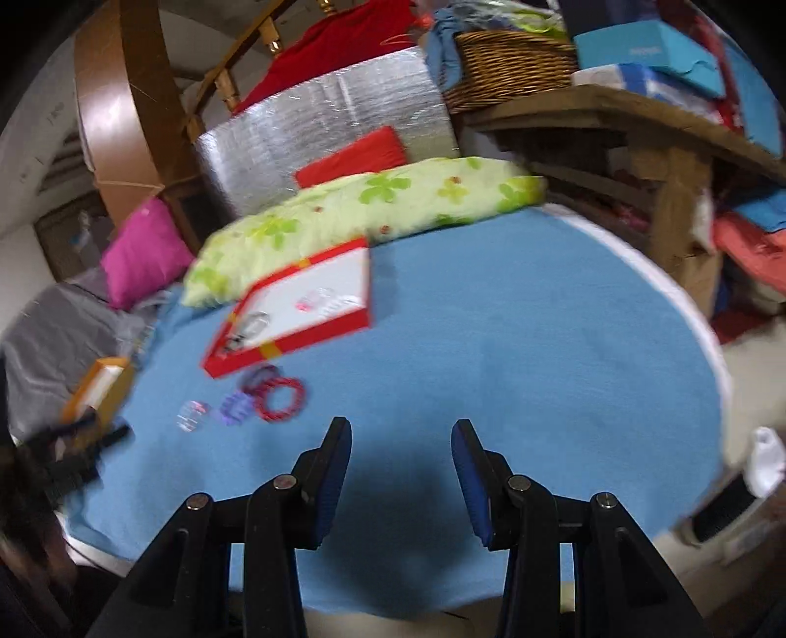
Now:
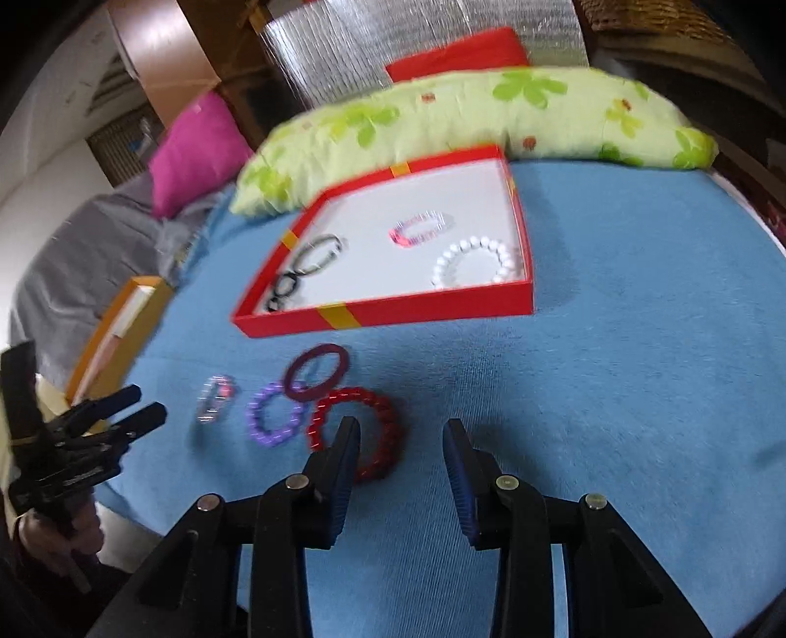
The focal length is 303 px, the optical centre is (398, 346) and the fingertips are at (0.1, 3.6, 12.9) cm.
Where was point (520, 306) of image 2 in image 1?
[361, 323]
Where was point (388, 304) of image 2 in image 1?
[295, 335]
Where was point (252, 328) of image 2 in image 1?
[215, 369]
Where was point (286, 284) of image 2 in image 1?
[234, 344]
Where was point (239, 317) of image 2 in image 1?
[207, 362]
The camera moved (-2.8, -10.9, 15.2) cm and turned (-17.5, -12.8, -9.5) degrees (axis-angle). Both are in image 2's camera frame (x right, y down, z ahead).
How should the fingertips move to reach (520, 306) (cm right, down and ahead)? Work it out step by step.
Same point in image 1: (361, 323)
Lens distortion: small
Corrected for the turn = (361, 323) rotated by (17.5, 12.8, 9.5) degrees = (442, 224)
Parallax in y = 224 - 306 = -82 px
Pixels from centre = 224 - 346 = -122 px
Depth = (focal length · move down - pixels from centre · move ahead) / parallax = (303 · (-10.9) - (-122) · 15.2) / (-82) = (-3302.7 - (-1854.4)) / (-82) = -1448.3 / (-82) = 17.7 cm
Right of the camera ≈ 7.7 cm
Down from the camera ≈ -2.5 cm
Offset = (right, down, depth) - fingertips = (7.7, -2.5, 17.7) - (0.1, 3.6, 12.9) = (7.6, -6.1, 4.8) cm
Between the fingers? no
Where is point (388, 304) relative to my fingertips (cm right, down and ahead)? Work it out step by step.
Same point in image 1: (295, 335)
Lens distortion: small
Corrected for the turn = (295, 335) rotated by (17.5, 12.8, 9.5) degrees = (373, 229)
Parallax in y = 229 - 304 = -75 px
Pixels from centre = 229 - 346 = -117 px
Depth = (focal length · move down - pixels from centre · move ahead) / parallax = (303 · (-10.9) - (-117) · 15.2) / (-75) = (-3302.7 - (-1778.4)) / (-75) = -1524.3 / (-75) = 20.3 cm
Right of the camera = (x - centre x) · depth / focal length = (388 - 398) · 20.3 / 303 = -0.7 cm
Down from the camera = (y - centre y) · depth / focal length = (304 - 346) · 20.3 / 303 = -2.8 cm
Offset = (right, down, depth) - fingertips = (-0.7, -2.8, 20.3) - (0.1, 3.6, 12.9) = (-0.8, -6.4, 7.4) cm
Between the fingers? no
